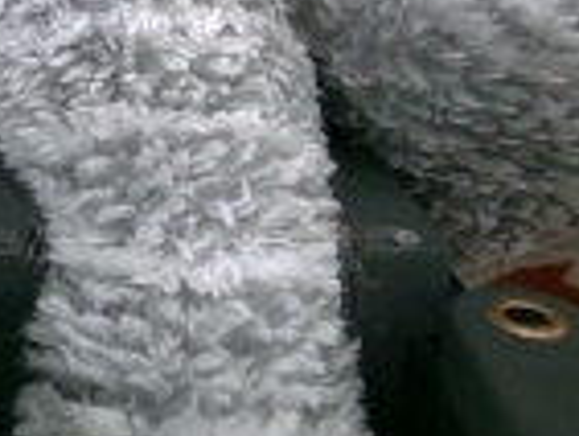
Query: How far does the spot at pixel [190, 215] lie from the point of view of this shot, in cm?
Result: 7.8 centimeters.
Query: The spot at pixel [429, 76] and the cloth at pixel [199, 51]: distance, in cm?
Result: 2.2 centimeters.
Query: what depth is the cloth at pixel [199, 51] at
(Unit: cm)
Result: 7.9 centimeters.
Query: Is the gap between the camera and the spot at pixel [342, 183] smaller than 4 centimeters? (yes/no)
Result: No.
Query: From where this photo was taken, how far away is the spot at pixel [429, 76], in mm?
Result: 87 millimeters.
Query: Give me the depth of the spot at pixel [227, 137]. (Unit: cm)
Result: 7.9 centimeters.
